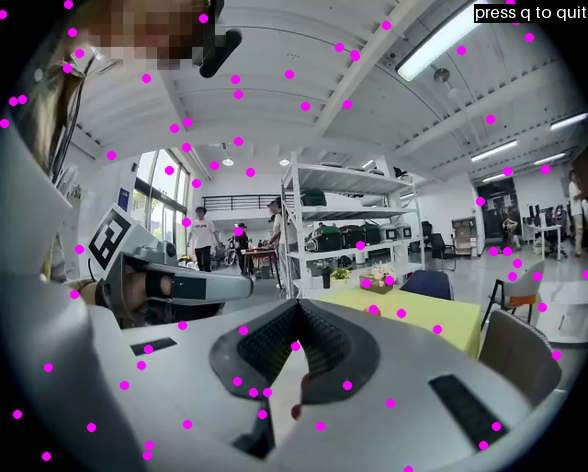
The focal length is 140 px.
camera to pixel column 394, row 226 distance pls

1.73 m

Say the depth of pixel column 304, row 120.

1.76 m

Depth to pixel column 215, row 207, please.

6.33 m

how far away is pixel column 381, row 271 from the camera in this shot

0.76 m

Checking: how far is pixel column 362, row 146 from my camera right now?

2.17 m

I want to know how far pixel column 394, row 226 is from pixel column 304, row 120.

2.03 m

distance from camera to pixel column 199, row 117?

1.35 m

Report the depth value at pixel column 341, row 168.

1.37 m

